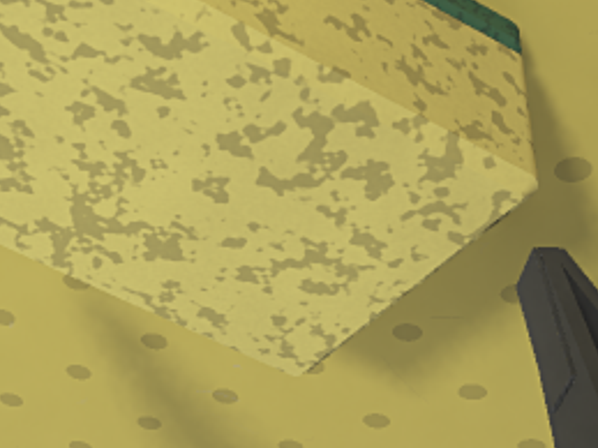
(1) So how far away from us is the spot at x=86, y=333 in this picture? Use a full sentence.
Solution: By my estimate, the spot at x=86, y=333 is 9.0 in from the camera.
(2) From where this photo was taken, how far away is the spot at x=525, y=386? Use a full sentence.
Solution: Measured from the camera, the spot at x=525, y=386 is 9.0 in away.
(3) Please report the distance between the lens and the sponge @ x=165, y=72. Use a full sentence.
Solution: The sponge @ x=165, y=72 lies at roughly 5.0 in from the camera.
(4) Is the gap between the camera and the spot at x=280, y=289 smaller than 3 in? Answer yes or no.
Solution: No
